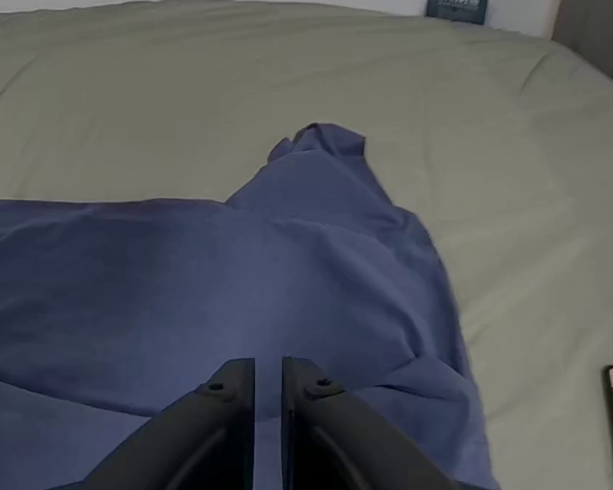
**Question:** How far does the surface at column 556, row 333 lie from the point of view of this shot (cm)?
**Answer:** 32.3 cm

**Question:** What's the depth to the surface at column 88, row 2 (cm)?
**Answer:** 93.2 cm

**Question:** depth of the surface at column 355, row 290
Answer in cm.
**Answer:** 30.7 cm

